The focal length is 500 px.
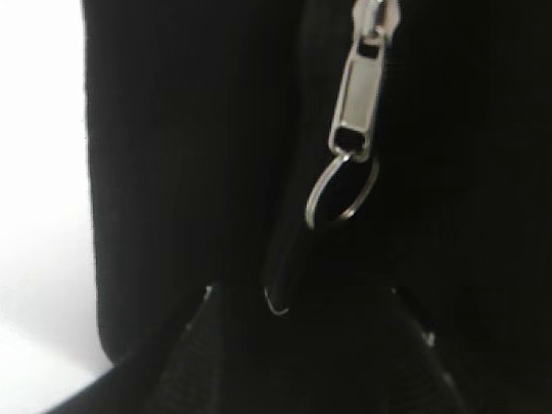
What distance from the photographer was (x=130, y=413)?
7.0 cm

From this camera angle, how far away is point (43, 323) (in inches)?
7.93

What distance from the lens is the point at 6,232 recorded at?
0.23 m

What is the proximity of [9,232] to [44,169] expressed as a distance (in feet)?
0.15

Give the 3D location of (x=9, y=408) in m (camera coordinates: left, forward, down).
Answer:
(0.091, 0.178, 0.068)

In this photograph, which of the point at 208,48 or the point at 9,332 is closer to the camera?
the point at 208,48

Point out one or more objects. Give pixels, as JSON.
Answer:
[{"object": "black fabric", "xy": [189, 143]}]

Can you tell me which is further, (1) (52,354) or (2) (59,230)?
(2) (59,230)

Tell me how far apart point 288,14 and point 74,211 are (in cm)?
16.8

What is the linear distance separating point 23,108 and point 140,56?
0.21 metres

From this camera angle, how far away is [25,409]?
178mm

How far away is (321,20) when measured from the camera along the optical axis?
11.4 cm

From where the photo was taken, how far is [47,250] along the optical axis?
227mm

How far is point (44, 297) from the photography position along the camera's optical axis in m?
0.21

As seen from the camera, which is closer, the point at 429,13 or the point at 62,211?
the point at 429,13

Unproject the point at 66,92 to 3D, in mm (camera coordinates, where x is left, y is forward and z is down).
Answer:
(131, 319, -72)

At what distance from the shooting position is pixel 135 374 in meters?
0.08
